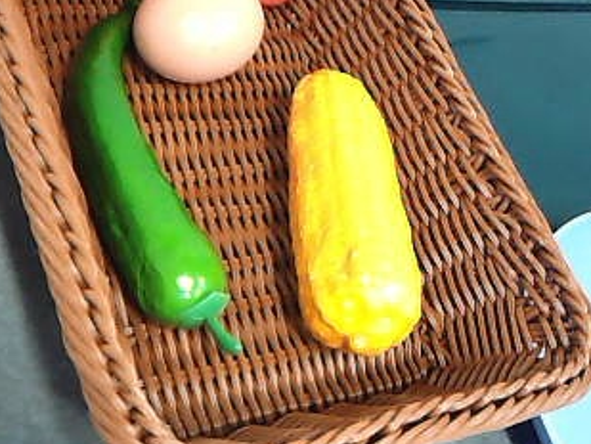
> How far is the point at 138,316 from where the picture was taken?
0.322 metres, roughly.
> From the camera's point of view, is the point at 588,18 or the point at 142,410 farther away?
It's the point at 588,18.
> Estimate the camera's range to the basket at 488,207.
Depth: 0.360 metres.
> What's the length of the vector from the basket at 488,207 to the point at 140,73?
approx 0.161 metres
> Say the depth of the point at 509,297.
Maybe 0.349 metres.
> How far away from the viewer does the point at 140,73 sit?
Roughly 0.389 metres.
> How far away does the point at 425,140 sit from the point where this was shot?
Roughly 0.385 metres from the viewpoint.
